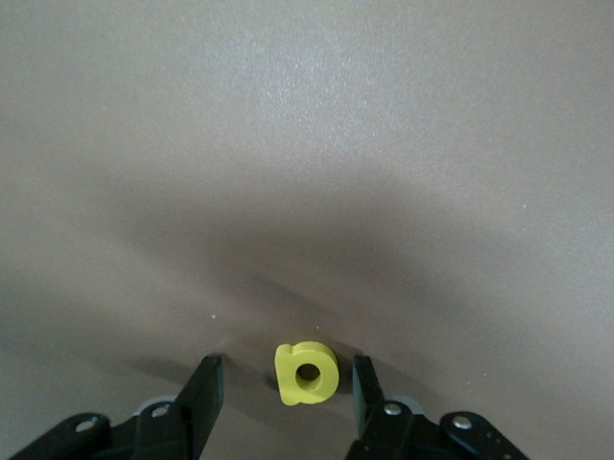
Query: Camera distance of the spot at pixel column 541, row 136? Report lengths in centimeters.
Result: 13.5 cm
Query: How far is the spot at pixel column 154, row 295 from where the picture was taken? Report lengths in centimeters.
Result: 15.1 cm
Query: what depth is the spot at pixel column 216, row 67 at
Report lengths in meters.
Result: 0.133 m
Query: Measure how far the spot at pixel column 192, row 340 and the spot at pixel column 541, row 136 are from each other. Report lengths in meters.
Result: 0.157 m
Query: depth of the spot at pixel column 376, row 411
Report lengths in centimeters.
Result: 11.3 cm
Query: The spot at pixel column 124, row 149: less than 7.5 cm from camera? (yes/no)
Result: no
